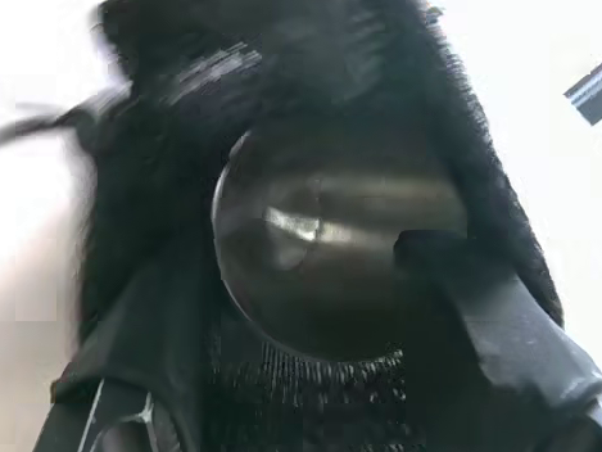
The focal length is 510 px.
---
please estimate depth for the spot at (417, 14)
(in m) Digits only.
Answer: 0.082
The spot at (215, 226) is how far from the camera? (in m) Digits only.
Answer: 0.096
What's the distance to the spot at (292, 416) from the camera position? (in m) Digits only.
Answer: 0.088
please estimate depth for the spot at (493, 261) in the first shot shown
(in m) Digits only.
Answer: 0.079
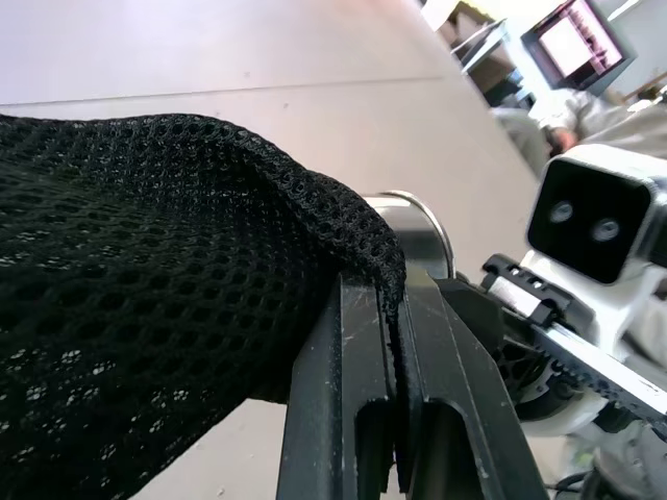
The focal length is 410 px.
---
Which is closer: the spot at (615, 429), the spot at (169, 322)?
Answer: spot at (169, 322)
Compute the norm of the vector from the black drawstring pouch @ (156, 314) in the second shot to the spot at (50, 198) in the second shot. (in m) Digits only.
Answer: 0.031
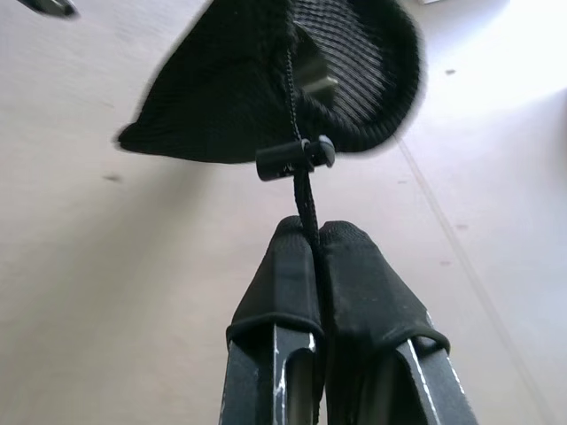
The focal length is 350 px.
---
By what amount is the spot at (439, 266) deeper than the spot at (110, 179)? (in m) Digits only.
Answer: 0.051
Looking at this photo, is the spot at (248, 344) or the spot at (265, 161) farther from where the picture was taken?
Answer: spot at (265, 161)
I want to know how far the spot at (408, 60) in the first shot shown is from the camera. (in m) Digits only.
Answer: 0.086
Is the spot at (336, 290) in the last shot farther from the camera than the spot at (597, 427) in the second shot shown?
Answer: no
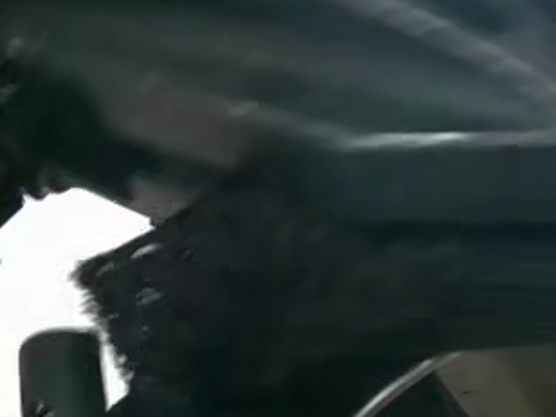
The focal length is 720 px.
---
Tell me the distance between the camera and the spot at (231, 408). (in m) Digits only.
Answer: 0.064
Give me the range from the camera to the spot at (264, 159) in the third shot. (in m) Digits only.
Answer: 0.090
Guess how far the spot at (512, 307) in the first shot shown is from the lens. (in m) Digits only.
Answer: 0.065
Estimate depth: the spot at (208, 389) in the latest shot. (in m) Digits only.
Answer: 0.067
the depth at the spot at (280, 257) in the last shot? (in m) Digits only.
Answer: 0.061
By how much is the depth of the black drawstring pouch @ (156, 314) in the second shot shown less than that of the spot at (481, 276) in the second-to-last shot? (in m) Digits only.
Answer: 0.201
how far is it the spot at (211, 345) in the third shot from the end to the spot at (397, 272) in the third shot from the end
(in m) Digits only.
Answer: 0.036
